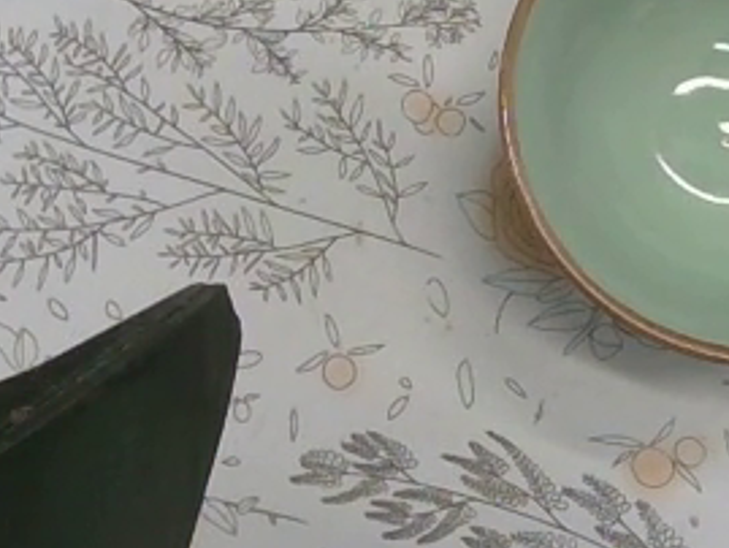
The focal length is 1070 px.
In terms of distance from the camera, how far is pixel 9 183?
1.042 feet

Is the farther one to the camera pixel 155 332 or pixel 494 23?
pixel 494 23

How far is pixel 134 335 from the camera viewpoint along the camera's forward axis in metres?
0.126

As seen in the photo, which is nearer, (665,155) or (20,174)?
(665,155)

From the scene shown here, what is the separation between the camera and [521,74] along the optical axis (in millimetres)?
239

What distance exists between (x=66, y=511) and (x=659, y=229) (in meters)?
0.192

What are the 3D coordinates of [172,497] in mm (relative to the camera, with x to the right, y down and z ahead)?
(-22, 25, 131)

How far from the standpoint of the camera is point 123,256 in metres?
0.311

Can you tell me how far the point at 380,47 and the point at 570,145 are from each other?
0.076 m

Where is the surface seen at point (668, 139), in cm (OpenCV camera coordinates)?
(8.0, -3.5, 27.1)

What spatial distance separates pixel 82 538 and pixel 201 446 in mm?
34

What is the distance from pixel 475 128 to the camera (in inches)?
11.78

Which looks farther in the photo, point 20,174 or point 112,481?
point 20,174

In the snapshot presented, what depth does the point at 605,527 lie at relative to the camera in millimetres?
286

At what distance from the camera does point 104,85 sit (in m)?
0.316

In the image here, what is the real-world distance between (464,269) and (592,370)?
4.5cm

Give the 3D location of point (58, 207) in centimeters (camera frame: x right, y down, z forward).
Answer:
(-8.4, -1.9, 31.5)

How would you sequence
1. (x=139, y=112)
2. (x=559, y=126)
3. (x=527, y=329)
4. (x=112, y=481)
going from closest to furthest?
(x=112, y=481) → (x=559, y=126) → (x=527, y=329) → (x=139, y=112)

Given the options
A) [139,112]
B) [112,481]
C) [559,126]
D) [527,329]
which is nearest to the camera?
[112,481]

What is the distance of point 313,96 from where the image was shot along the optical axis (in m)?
0.307

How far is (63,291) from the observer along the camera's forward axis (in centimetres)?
31.3

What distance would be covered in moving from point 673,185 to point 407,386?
90 mm

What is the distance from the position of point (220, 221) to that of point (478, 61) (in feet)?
0.280
